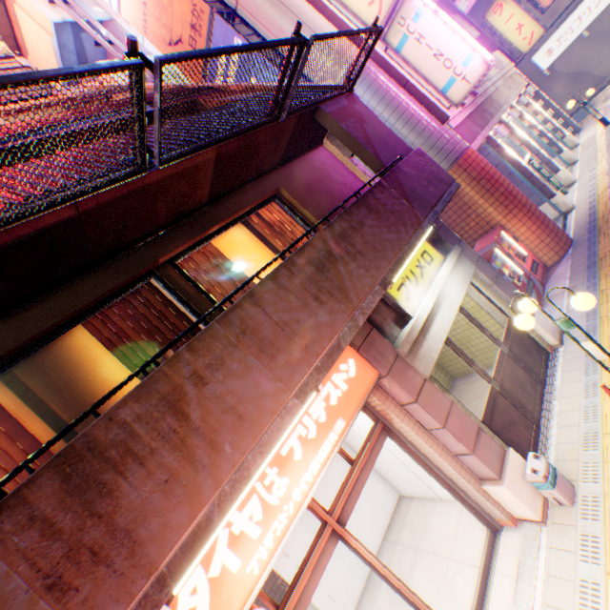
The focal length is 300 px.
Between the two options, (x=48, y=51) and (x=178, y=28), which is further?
(x=48, y=51)

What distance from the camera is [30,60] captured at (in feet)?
46.6

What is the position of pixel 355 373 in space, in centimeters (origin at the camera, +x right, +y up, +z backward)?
(77, -102, -458)

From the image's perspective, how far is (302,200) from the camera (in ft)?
20.7

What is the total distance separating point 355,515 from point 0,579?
6681 millimetres

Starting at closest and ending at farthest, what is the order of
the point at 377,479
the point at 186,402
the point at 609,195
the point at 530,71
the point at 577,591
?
the point at 186,402 → the point at 577,591 → the point at 377,479 → the point at 609,195 → the point at 530,71

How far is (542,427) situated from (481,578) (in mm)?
2808

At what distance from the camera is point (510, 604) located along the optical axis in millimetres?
4195

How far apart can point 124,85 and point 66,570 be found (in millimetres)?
13089

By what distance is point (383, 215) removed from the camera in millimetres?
4902

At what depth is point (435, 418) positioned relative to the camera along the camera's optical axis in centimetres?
468

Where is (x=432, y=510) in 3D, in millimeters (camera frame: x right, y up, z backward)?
(2677, -4322, -6418)

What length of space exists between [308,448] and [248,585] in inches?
55.1

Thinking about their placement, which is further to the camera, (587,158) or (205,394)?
(587,158)

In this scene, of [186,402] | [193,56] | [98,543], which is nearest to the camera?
[98,543]

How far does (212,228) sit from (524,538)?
22.5ft

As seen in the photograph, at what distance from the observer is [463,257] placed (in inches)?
274

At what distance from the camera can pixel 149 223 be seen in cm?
434

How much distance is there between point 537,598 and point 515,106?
1892cm

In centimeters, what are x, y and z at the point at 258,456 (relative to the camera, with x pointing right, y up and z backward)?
(-40, -131, -264)

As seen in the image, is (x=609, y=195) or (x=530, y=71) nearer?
(x=609, y=195)

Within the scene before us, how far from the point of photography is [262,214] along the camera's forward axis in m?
6.14

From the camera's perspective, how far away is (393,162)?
588 centimetres
